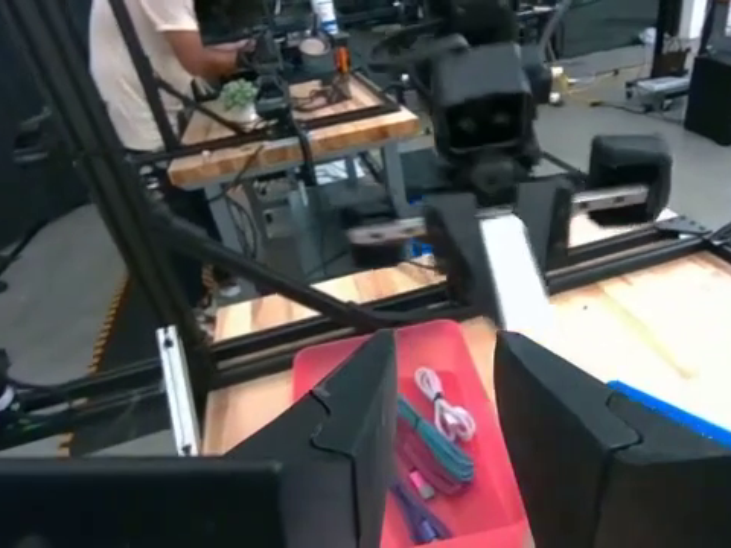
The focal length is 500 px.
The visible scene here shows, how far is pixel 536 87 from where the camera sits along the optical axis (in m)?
0.247

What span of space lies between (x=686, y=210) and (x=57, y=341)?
3163 millimetres

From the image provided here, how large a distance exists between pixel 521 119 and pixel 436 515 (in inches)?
13.58

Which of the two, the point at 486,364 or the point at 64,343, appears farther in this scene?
the point at 64,343

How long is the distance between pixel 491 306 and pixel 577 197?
0.087 m

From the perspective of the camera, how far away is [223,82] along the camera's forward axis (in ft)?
5.742

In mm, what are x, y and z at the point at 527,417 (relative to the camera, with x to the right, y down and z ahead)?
(28, 25, 85)

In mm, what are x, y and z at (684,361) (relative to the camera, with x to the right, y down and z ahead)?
(355, 98, 523)

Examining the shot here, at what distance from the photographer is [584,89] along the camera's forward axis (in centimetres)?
434.9

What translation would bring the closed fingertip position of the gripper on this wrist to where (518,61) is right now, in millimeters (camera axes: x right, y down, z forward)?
(57, -124, 133)

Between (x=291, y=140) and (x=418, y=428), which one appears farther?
(x=291, y=140)

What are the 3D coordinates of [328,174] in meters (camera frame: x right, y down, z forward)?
(-0.214, -0.591, 2.971)

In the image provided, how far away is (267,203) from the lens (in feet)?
9.996

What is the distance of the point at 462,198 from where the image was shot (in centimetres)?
25.8

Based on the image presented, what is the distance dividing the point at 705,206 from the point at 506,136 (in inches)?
109.51

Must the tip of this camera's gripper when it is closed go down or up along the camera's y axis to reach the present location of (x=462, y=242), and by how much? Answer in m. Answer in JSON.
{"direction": "up", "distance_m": 0.034}

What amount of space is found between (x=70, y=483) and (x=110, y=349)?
2530 millimetres

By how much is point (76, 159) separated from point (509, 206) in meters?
0.411

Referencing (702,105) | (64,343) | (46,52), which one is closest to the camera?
(46,52)

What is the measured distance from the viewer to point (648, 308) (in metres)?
0.609

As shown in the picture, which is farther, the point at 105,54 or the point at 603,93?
the point at 603,93

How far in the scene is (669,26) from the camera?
378.6 cm

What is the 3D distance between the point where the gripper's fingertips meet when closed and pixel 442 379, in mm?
478

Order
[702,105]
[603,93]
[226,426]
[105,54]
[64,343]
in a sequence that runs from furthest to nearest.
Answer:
[603,93] > [702,105] > [64,343] > [105,54] > [226,426]

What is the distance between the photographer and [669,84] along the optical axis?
3718 millimetres

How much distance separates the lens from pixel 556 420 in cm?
7.3

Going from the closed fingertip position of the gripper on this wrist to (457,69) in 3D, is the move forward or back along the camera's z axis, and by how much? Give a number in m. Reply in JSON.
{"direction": "forward", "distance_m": 0.142}
